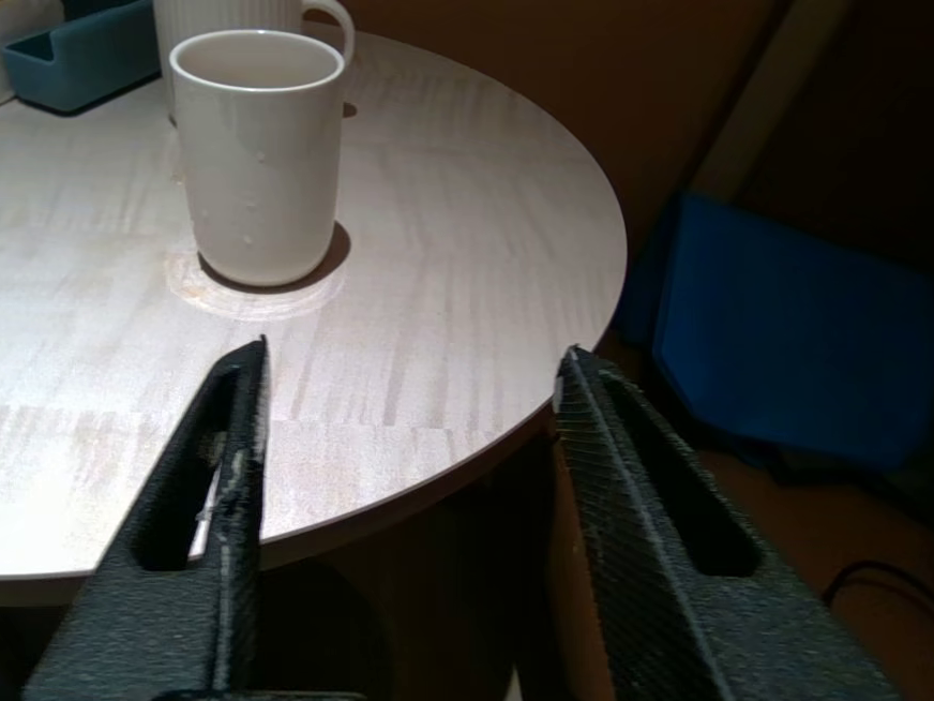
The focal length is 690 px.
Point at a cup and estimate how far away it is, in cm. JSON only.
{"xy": [265, 140], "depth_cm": 27.5}
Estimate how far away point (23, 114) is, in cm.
45.5
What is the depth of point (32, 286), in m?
0.328
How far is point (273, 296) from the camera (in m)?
0.333
